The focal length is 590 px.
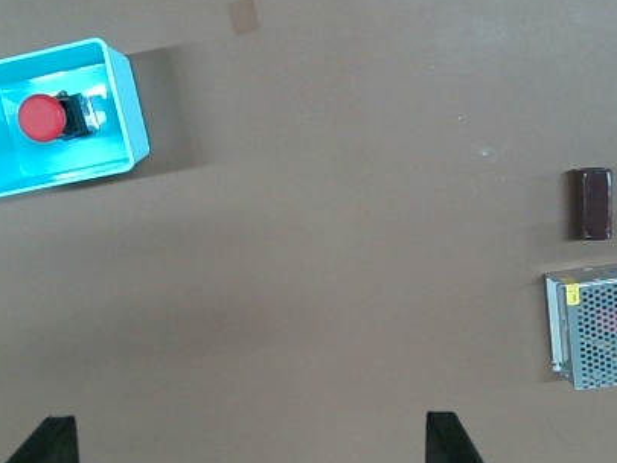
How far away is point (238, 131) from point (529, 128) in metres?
0.261

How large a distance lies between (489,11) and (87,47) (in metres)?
0.343

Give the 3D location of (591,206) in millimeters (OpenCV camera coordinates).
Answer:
(248, -22, 520)

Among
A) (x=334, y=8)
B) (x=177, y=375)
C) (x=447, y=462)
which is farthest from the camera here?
(x=177, y=375)

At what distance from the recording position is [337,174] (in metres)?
0.543

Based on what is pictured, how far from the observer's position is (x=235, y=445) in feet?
2.005

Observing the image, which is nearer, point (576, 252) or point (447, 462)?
point (447, 462)

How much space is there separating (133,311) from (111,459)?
16.7 centimetres

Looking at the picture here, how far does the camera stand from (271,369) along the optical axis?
23.23 inches

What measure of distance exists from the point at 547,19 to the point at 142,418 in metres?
0.542

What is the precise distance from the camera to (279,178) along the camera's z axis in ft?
1.793

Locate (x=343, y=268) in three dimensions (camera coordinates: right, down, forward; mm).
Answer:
(33, 35, 563)

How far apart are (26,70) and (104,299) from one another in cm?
22.7

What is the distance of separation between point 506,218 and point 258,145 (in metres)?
0.237

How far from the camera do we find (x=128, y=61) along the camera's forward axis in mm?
529

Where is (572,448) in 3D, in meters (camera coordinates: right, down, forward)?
(0.258, 0.212, 0.593)

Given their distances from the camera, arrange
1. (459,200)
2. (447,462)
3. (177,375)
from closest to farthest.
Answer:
(447,462) < (459,200) < (177,375)

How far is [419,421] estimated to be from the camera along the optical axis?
1.950 ft

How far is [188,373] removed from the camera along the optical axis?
0.596 meters

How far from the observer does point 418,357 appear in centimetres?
58.0

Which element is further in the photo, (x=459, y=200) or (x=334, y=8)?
(x=459, y=200)

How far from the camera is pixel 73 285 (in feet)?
1.904
